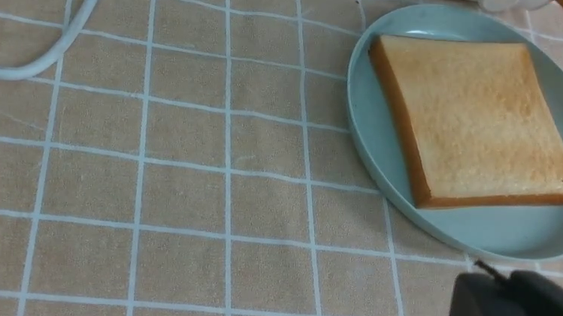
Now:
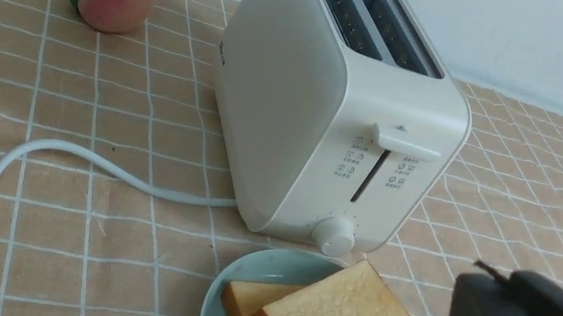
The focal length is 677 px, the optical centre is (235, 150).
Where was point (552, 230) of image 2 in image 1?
out of view
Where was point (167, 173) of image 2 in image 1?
out of view
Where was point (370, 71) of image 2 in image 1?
out of view
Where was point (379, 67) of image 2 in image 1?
out of view
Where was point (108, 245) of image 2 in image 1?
out of view
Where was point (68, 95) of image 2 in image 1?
out of view
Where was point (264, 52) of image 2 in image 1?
out of view
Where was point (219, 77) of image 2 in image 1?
out of view
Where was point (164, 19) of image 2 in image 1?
out of view
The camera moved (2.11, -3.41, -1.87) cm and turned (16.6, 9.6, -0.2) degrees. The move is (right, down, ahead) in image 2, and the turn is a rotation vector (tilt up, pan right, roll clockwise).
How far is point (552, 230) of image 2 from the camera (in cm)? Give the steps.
Same point in image 1: out of view, so can't triangulate
Estimated depth ≈ 75.5 cm
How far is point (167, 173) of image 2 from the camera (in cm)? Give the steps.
Same point in image 1: out of view, so can't triangulate
Estimated depth ≈ 53.3 cm
